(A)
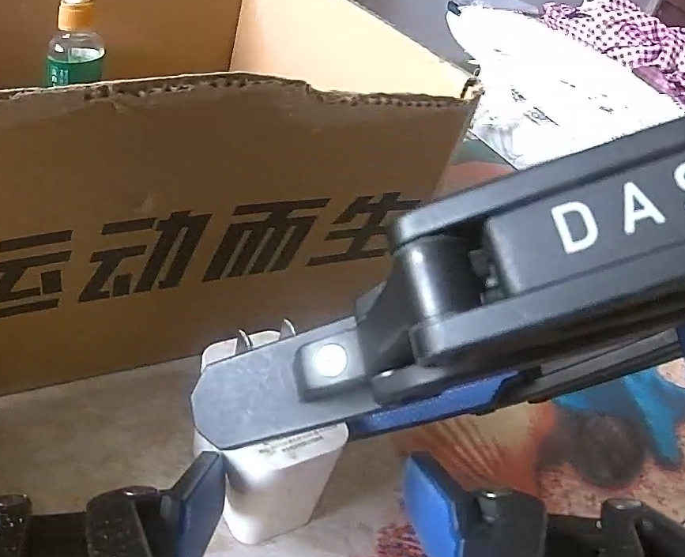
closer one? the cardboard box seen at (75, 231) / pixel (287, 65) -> cardboard box seen at (75, 231)
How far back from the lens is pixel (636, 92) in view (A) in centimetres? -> 49.3
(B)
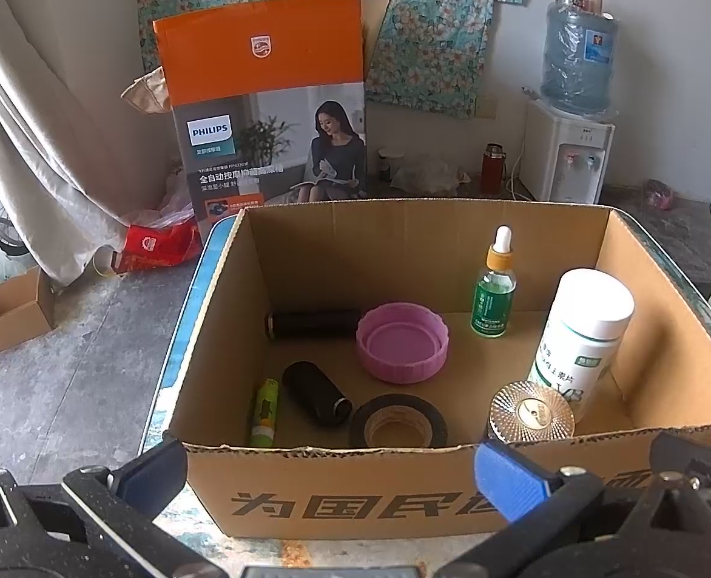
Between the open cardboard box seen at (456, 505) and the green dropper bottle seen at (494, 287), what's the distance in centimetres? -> 19.6
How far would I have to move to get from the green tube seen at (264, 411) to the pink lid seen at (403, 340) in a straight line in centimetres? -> 13.2
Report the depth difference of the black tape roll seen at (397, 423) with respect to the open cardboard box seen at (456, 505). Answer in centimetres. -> 10.2
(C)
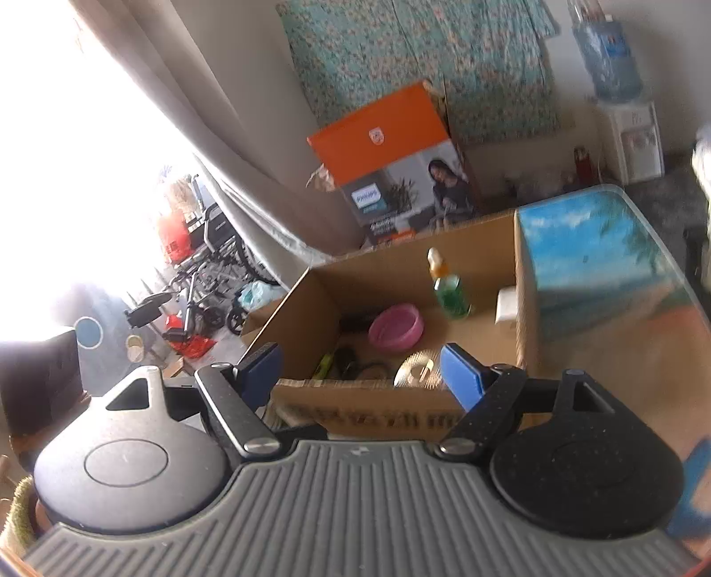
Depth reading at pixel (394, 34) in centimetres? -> 138.5
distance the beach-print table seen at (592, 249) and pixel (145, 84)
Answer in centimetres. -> 169.9
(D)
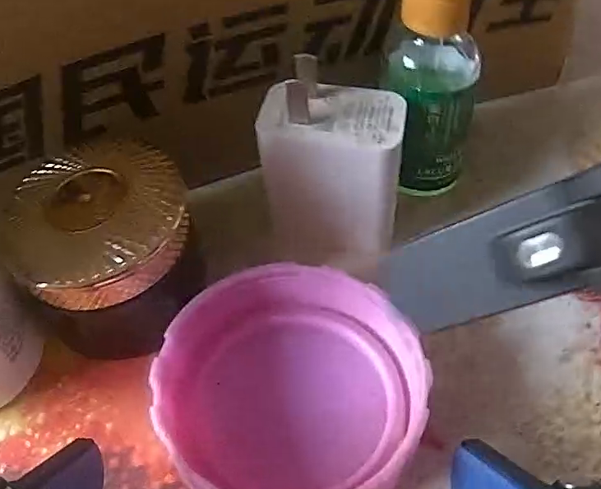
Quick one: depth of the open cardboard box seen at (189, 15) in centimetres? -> 17.7
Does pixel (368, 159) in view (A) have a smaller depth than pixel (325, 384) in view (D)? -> No.
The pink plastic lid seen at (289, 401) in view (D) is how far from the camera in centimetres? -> 15.5
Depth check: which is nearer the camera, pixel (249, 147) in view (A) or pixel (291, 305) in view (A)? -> pixel (249, 147) in view (A)
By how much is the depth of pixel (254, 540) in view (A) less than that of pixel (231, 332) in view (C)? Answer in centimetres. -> 182.1
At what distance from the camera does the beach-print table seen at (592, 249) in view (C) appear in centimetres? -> 39.1
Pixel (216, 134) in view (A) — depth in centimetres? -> 15.6
